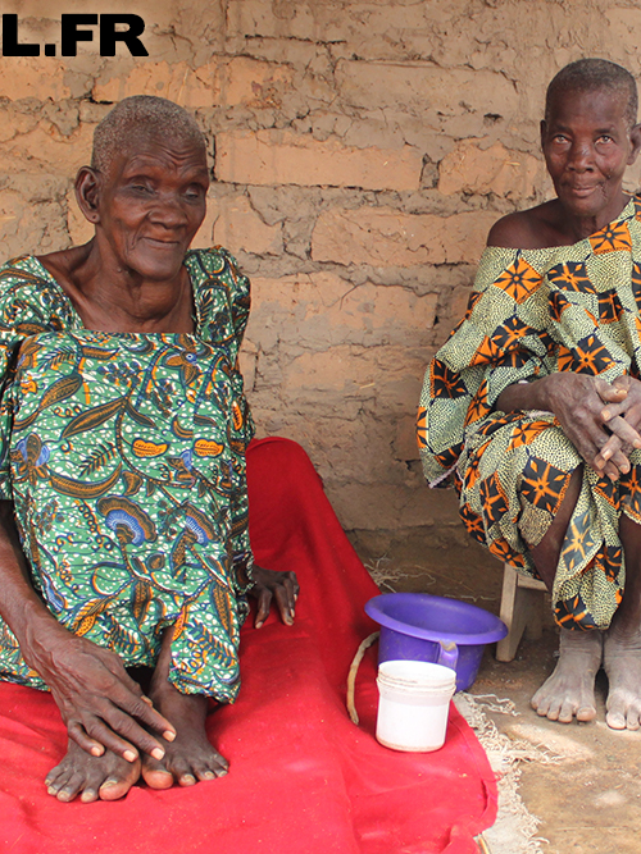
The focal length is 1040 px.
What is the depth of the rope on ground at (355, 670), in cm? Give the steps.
Endpoints: (375, 631), (353, 723)
Actual size ≈ 22.8 cm
Apparent size = √((375 − 353)² + (723 − 631)²) = 95 px
Depth = focal length × actual size ÷ apparent size = 1040 × 22.8 ÷ 95 = 249.6 cm
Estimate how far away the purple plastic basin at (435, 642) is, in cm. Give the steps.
Endpoints: (364, 609), (483, 651)
Actual size ≈ 33.0 cm
Apparent size = √((483 − 364)² + (651 − 609)²) = 126 px
Depth = focal length × actual size ÷ apparent size = 1040 × 33.0 ÷ 126 = 272.4 cm
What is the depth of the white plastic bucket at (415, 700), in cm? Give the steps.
Endpoints: (415, 661), (415, 752)
Actual size ≈ 20.5 cm
Apparent size = 752 − 661 = 91 px
Depth = focal length × actual size ÷ apparent size = 1040 × 20.5 ÷ 91 = 234.3 cm
